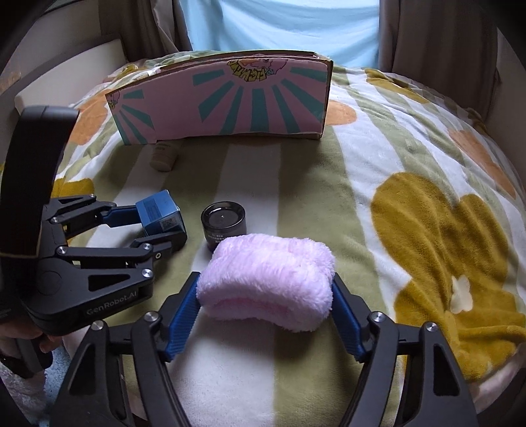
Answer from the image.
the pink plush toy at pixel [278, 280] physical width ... 4cm
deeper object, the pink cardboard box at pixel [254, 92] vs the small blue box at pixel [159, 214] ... The pink cardboard box
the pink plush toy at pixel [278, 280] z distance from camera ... 9cm
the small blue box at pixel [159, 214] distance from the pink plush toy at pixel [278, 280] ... 11cm
